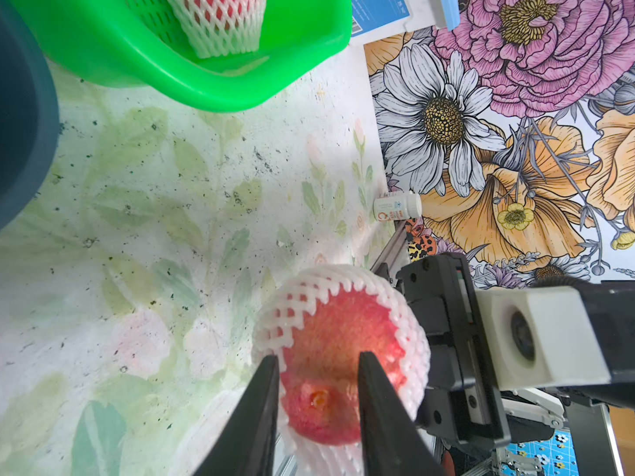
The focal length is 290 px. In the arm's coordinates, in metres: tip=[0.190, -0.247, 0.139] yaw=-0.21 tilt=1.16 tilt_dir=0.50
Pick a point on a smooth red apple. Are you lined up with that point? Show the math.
Smooth red apple: at (334, 337)
Spot straight below the gripper: (300, 366)
Offset right in the image ≈ 0.009 m
Offset up in the image ≈ 0.008 m
Image right, in the arm's axes = (cos(yaw), sin(yaw)) = (cos(-0.21), sin(-0.21)) = (0.978, -0.208)
Image up, in the arm's axes = (-sin(yaw), cos(yaw)) = (0.208, 0.978)
Move = offset right × image right + offset up × image up = 0.009 × (0.978, -0.208) + 0.008 × (0.208, 0.978) = (0.010, 0.006) m
Goal = tip + move = (0.190, -0.247) + (0.010, 0.006) = (0.200, -0.241) m
Distance to move = √(0.010² + 0.006²) = 0.012 m
Lined up (within 0.02 m)? 0.012 < 0.02, so yes
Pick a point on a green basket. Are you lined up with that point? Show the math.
Green basket: at (229, 92)
Spot straight below the gripper: (300, 366)
Offset right in the image ≈ -0.007 m
Offset up in the image ≈ 0.101 m
Image right, in the arm's axes = (cos(yaw), sin(yaw)) = (cos(-0.21), sin(-0.21)) = (0.978, -0.208)
Image up, in the arm's axes = (-sin(yaw), cos(yaw)) = (0.208, 0.978)
Move = offset right × image right + offset up × image up = -0.007 × (0.978, -0.208) + 0.101 × (0.208, 0.978) = (0.014, 0.100) m
Goal = tip + move = (0.190, -0.247) + (0.014, 0.100) = (0.204, -0.147) m
Distance to move = √(0.014² + 0.100²) = 0.101 m
Lined up (within 0.02 m)? 0.101 ≥ 0.02, so no
